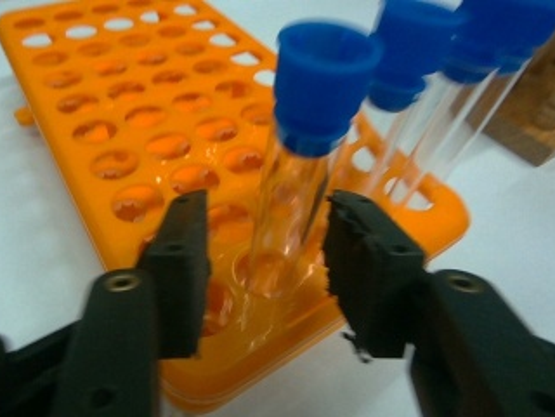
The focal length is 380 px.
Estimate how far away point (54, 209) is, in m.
0.190
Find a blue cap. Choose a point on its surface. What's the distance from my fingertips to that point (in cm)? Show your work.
Where the fingertips would meet: pixel (266, 234), depth ≈ 11.4 cm
Blue cap: pixel (337, 47), depth ≈ 6.3 cm
Forward = object depth - fingertip depth = 6.3 - 11.4 = -5.1 cm
Right of the fingertips ≈ 0.8 cm
Down from the fingertips ≈ -3.5 cm
Straight-line distance = sqrt(forward^2 + right^2 + down^2) = sqrt((-5.1)^2 + 0.8^2 + (-3.5)^2) = 6.2 cm
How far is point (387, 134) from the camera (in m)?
0.089
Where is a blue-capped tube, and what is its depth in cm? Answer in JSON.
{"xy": [330, 96], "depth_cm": 5.8}
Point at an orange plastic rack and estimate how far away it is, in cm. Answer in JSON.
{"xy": [146, 75], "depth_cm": 18.6}
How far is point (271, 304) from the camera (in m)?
0.110
